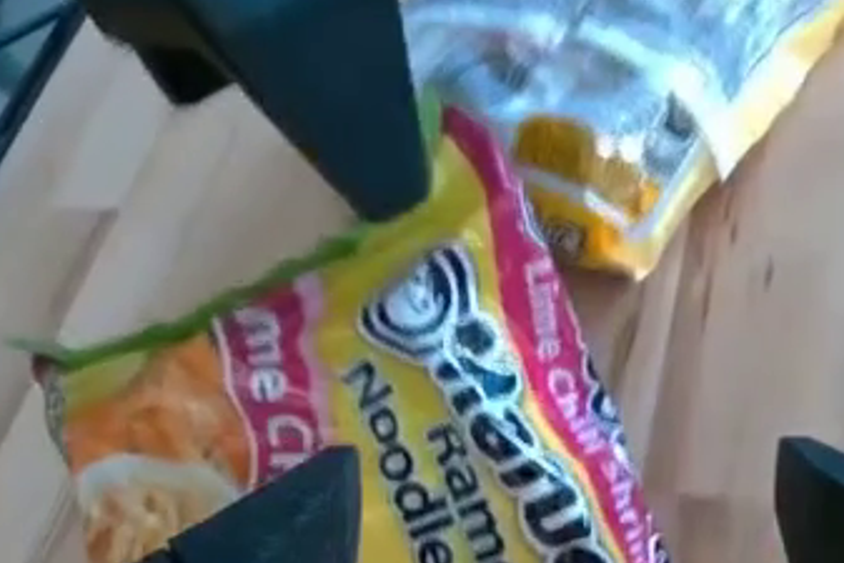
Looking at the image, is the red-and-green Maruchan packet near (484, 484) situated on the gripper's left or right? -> left
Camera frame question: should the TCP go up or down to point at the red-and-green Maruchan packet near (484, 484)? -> down
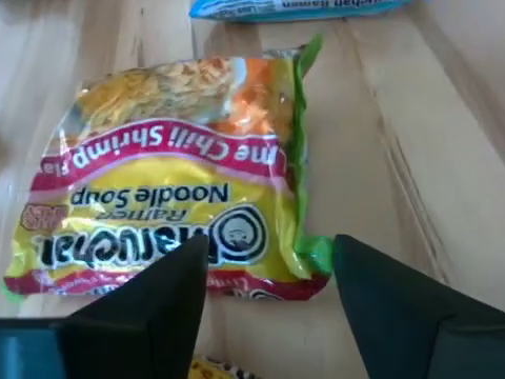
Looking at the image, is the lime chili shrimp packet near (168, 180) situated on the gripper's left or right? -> left
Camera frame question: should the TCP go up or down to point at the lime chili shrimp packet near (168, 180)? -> up
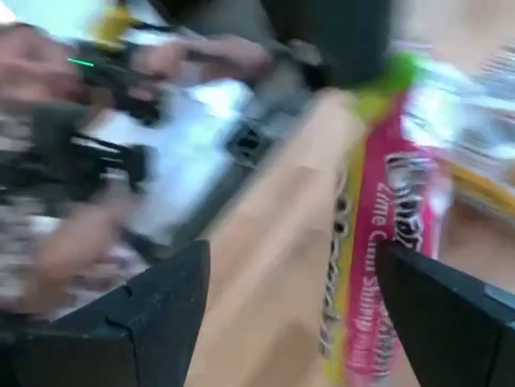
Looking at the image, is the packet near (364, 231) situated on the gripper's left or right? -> right
